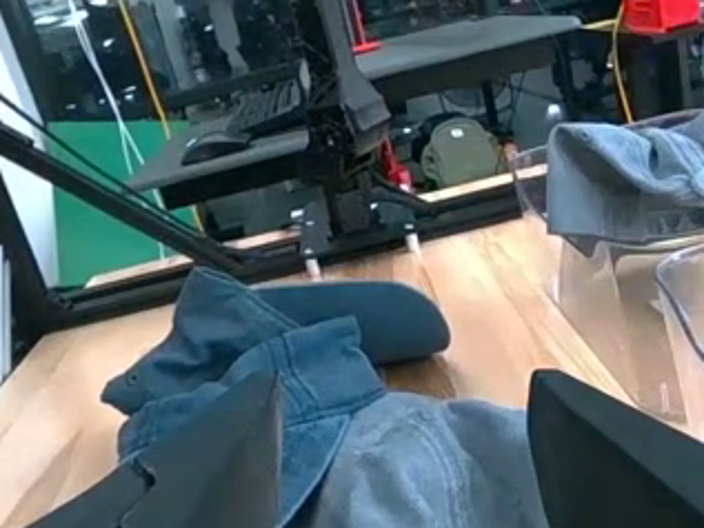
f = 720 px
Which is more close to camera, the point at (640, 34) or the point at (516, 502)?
Weighing the point at (640, 34) against the point at (516, 502) for camera distance, the nearer is the point at (516, 502).
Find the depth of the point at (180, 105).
Looking through the camera, the point at (180, 105) is about 12.8 ft away.
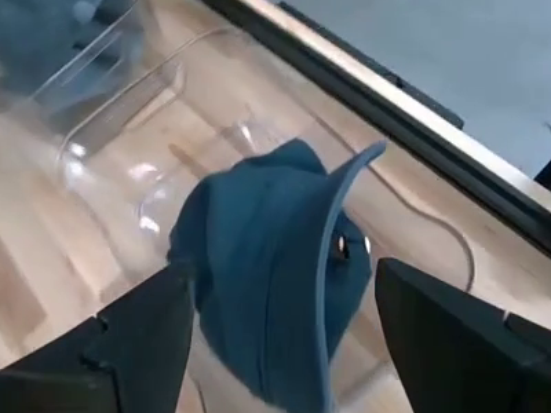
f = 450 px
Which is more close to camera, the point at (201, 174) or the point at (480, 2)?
Weighing the point at (201, 174) against the point at (480, 2) for camera distance, the nearer is the point at (201, 174).
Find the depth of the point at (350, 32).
Looking through the camera, the point at (350, 32) is about 4.8 ft away.
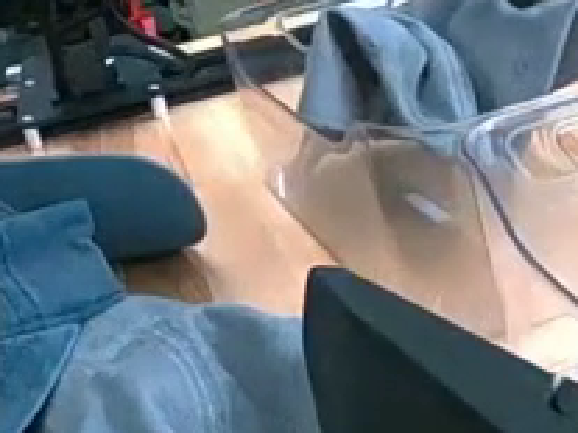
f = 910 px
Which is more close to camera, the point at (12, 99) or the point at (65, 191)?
Weighing the point at (12, 99) against the point at (65, 191) for camera distance, the nearer is the point at (65, 191).
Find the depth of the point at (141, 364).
Looking through the camera, the point at (141, 364) is about 1.0 ft away.
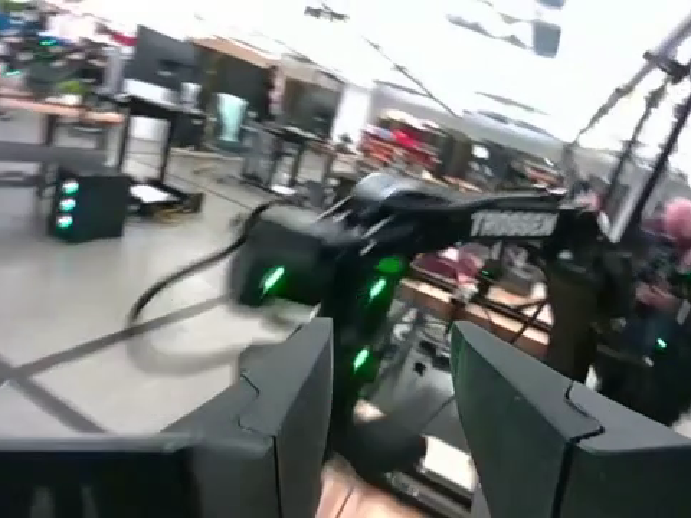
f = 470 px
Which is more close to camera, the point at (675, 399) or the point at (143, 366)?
Weighing the point at (675, 399) against the point at (143, 366) for camera distance, the nearer is the point at (675, 399).
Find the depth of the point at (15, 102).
Looking through the camera, the point at (15, 102) is about 9.3 ft away.
